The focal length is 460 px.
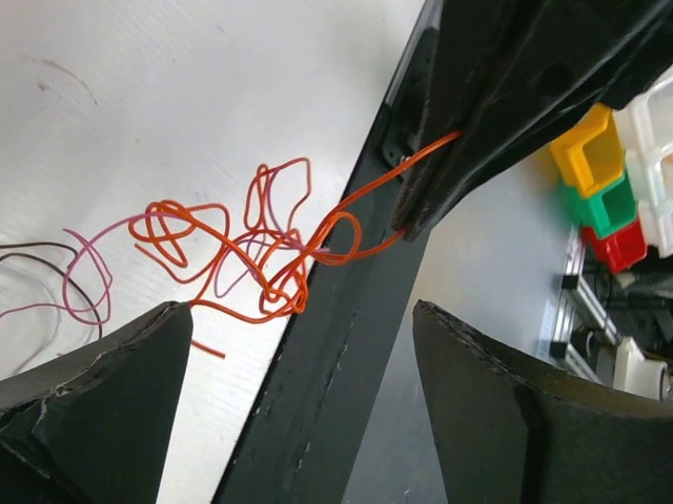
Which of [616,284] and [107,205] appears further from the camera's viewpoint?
[616,284]

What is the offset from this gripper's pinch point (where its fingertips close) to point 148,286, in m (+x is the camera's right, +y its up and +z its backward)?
(-0.112, -0.003, -0.142)

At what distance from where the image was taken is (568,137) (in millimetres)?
731

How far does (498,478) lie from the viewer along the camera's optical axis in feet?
0.283

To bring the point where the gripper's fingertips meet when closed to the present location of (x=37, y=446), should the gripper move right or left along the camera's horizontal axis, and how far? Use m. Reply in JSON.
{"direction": "left", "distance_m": 0.032}

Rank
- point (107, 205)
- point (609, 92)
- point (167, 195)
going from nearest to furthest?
1. point (609, 92)
2. point (107, 205)
3. point (167, 195)

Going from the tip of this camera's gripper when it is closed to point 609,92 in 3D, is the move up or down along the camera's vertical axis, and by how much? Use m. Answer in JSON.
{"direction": "up", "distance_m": 0.072}

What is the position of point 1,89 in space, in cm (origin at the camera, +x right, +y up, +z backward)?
(-18.5, 9.0, -23.8)

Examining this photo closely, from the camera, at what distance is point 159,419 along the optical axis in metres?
0.115

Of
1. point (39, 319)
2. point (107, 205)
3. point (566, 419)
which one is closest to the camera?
point (566, 419)

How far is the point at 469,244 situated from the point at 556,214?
0.303 m

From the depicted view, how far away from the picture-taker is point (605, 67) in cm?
13.8

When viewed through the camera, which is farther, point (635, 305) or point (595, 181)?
point (635, 305)

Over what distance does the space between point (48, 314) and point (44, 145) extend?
9.8 cm

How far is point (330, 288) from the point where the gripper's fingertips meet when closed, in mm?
260

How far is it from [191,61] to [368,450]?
1.220 ft

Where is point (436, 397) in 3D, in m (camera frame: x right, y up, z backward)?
(0.027, -0.039, -0.124)

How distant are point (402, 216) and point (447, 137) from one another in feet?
0.124

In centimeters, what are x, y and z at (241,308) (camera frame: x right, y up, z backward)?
(-7.2, -4.2, -34.1)

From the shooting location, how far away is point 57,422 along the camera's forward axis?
2.67 inches

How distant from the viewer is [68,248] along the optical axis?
0.845 ft

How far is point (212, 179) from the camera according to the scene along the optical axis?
0.329 m

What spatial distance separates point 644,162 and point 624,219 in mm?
135

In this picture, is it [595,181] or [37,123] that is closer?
[37,123]

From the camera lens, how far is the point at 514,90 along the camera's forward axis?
0.126 m

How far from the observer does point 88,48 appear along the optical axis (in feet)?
0.889
